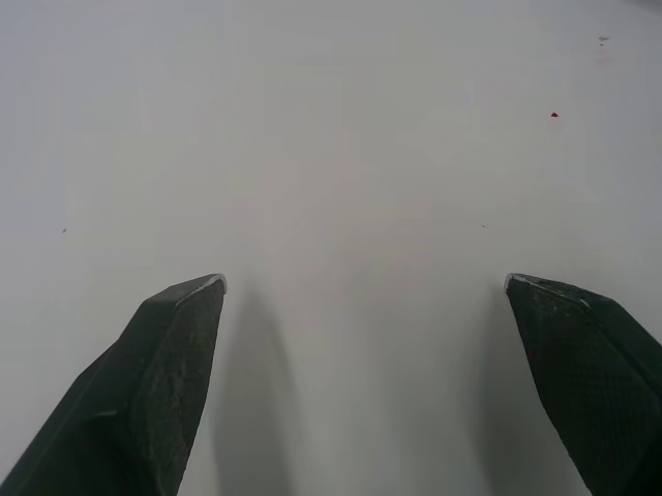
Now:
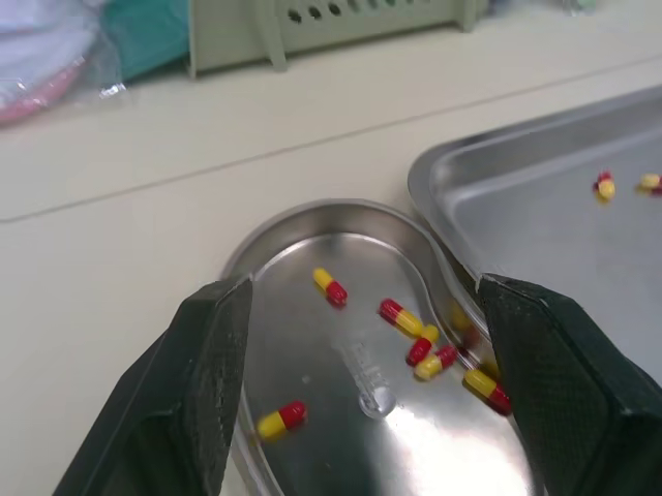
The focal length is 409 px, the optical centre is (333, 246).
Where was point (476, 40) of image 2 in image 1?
out of view
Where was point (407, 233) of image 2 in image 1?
out of view
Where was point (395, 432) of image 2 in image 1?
out of view
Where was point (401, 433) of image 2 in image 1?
out of view
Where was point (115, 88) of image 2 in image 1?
out of view
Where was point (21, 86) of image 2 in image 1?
out of view
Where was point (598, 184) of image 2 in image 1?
out of view
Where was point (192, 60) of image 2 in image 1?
out of view
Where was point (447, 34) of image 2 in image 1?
out of view
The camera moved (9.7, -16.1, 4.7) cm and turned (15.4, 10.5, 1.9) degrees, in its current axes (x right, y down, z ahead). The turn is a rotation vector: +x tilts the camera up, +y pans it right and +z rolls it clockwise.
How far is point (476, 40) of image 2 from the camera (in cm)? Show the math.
Match in image 1: out of view, so can't triangulate
Estimated depth ≈ 39.8 cm
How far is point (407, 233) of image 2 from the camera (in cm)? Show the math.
Match in image 1: out of view, so can't triangulate
Estimated depth ≈ 20.6 cm
